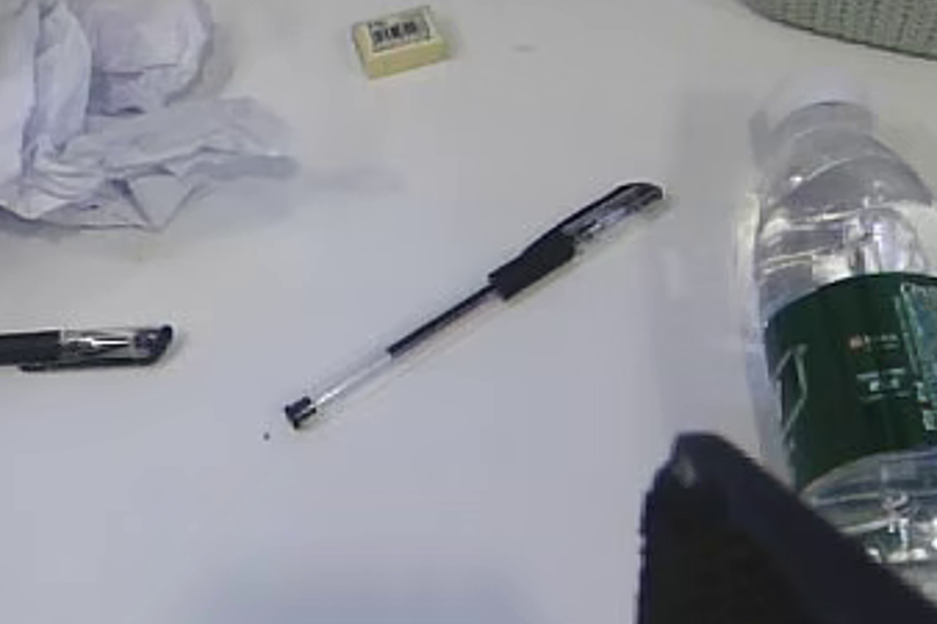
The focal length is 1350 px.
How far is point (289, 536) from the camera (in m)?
0.411
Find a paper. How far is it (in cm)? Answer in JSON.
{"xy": [84, 131], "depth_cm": 46.7}
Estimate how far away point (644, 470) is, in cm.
41.1
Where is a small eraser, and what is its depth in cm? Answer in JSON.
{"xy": [397, 42], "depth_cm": 52.5}
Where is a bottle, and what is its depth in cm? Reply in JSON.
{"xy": [902, 439], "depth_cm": 34.5}
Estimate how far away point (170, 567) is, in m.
0.411
